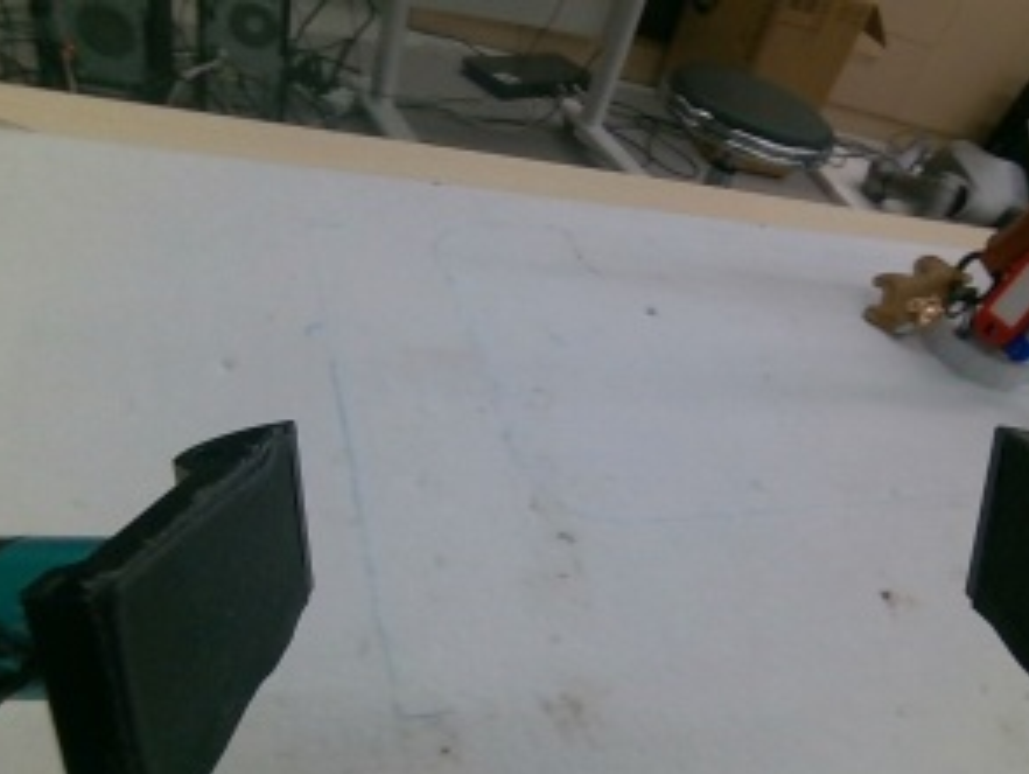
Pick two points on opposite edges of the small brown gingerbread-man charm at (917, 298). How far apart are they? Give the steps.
Real size ≈ 3.1 cm
Edge pixels: (894, 275), (936, 317)
Apparent size = √((936 - 894)² + (317 - 275)²) = 59 px
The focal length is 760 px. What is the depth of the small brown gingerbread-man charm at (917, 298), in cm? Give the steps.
Depth = focal length × real size / apparent size = 760 × 3.1 / 59 = 39.9 cm
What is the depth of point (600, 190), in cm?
45.7
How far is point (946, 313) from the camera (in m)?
0.398
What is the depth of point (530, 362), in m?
0.290
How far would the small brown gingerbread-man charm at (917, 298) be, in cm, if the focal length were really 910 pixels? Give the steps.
Depth = focal length × real size / apparent size = 910 × 3.1 / 59 = 47.8 cm
